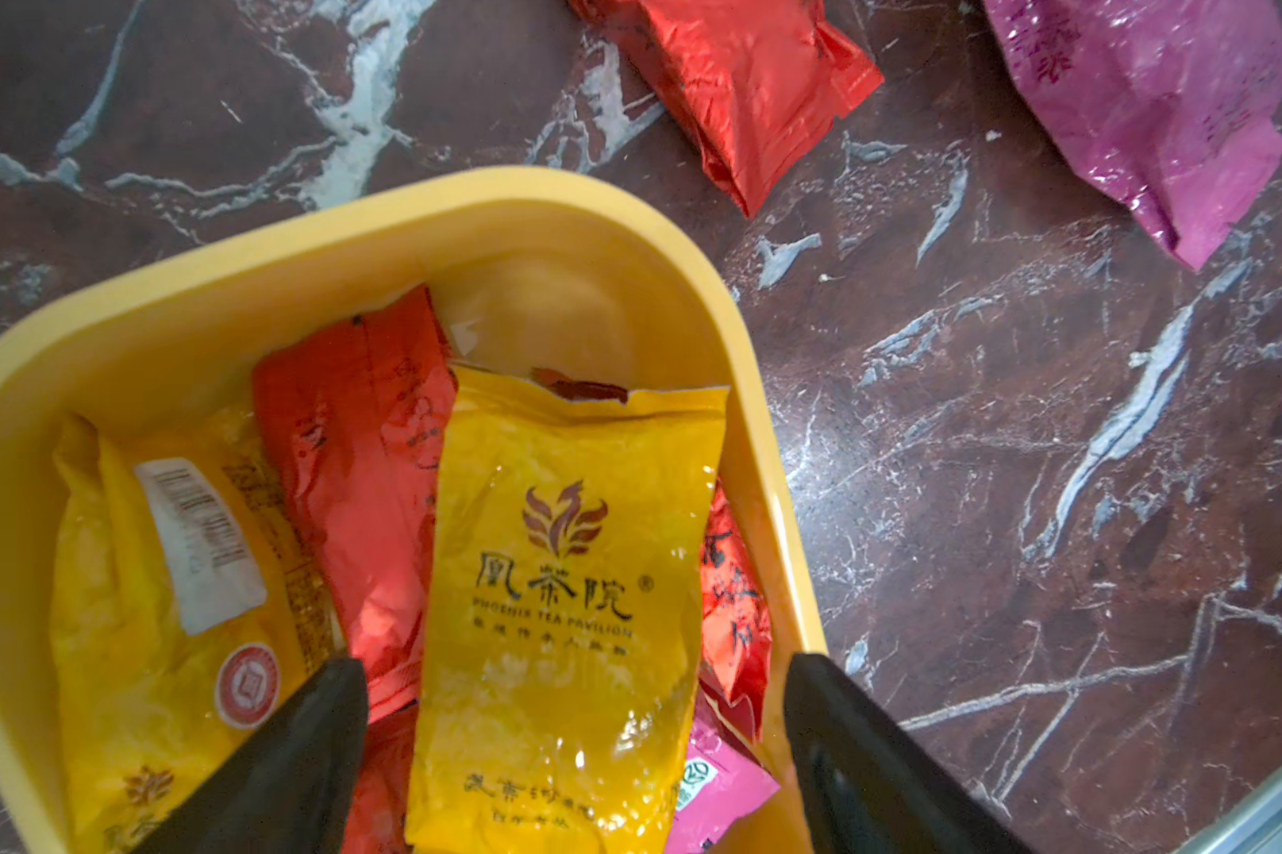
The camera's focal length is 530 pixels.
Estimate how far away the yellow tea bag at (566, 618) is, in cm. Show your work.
Physical size ~ 5.1 cm
Edge pixels: (429, 605), (700, 632)
Size in the image = sqrt((700 - 429)**2 + (632 - 605)**2) = 272 px
Distance from the camera = focal length * physical size / size in the image = 530 * 5.1 / 272 = 9.9 cm
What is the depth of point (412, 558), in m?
0.130
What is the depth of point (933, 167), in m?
0.183
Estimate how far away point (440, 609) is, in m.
0.102
